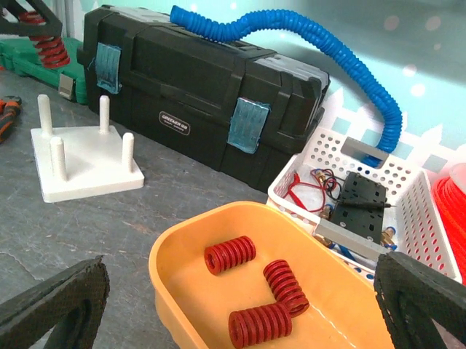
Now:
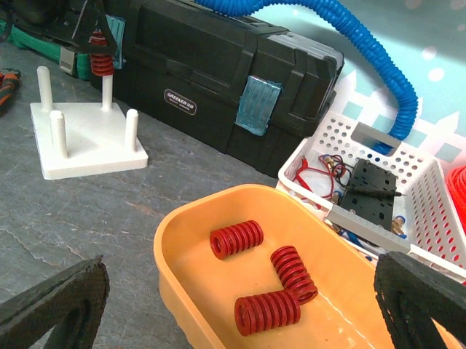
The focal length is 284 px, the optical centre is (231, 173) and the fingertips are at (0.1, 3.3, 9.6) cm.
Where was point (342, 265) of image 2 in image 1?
[332, 278]
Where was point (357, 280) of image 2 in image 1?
[347, 292]
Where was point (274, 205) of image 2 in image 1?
[265, 221]
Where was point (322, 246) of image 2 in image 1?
[312, 259]
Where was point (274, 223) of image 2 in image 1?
[265, 238]
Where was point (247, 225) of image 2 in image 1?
[240, 240]
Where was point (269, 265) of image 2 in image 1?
[261, 279]
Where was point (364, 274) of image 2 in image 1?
[353, 286]
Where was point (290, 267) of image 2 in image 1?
[282, 280]
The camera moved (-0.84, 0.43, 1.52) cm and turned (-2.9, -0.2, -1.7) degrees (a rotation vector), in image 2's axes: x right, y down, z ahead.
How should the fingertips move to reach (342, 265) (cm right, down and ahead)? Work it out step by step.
Match in image 1: (332, 278)
Lens distortion: small
Without the rotation = (332, 278) rotated by (2.9, 0.2, 1.7) degrees = (328, 265)
Parallax in x = 328 - 342 = -14 px
Pixels from centre = 328 - 231 = 97 px
Depth = (focal length * move right - pixels from centre * move ahead) / parallax = (284 * (-0.84) - 97 * 1.52) / (-14) = (-238.56 - 147.44) / (-14) = -386 / (-14) = 27.6 cm
Right of the camera ≈ 11.0 cm
Down from the camera ≈ 9.1 cm
Offset = (right, down, depth) - fingertips = (11.0, 9.1, 27.6) - (0.1, 3.3, 9.6) = (10.9, 5.8, 18.0) cm
Between the fingers? no
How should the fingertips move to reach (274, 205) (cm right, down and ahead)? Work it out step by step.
Match in image 1: (265, 221)
Lens distortion: small
Without the rotation = (265, 221) rotated by (2.9, 0.2, 1.7) degrees = (265, 207)
Parallax in x = 265 - 274 = -9 px, too small to triangulate
Estimated depth ≈ 30.4 cm
Right of the camera = (x - centre x) * depth / focal length = (274 - 231) * 30.4 / 284 = 4.6 cm
Down from the camera = (y - centre y) * depth / focal length = (205 - 173) * 30.4 / 284 = 3.4 cm
Offset = (right, down, depth) - fingertips = (4.6, 3.4, 30.4) - (0.1, 3.3, 9.6) = (4.5, 0.1, 20.8) cm
Between the fingers? no
